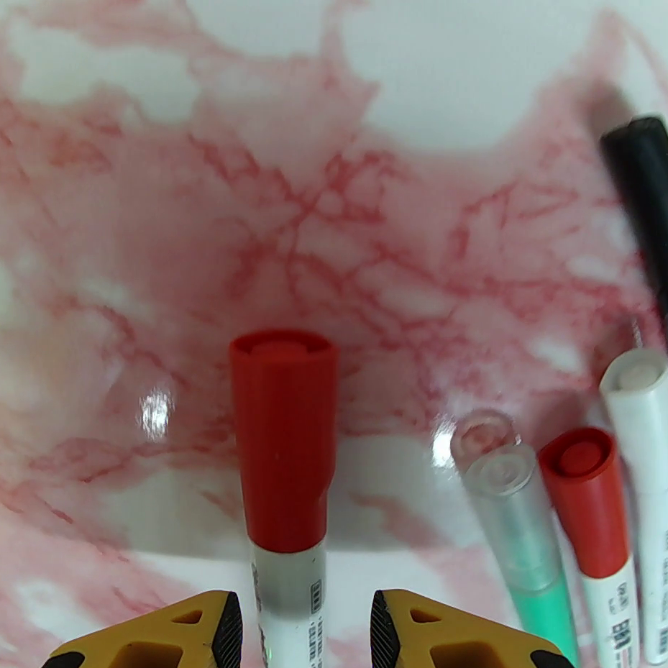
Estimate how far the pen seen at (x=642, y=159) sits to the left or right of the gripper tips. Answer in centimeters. Something like 6.5 centimeters to the right.
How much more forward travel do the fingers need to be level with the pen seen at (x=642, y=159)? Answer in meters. 0.009 meters or so.
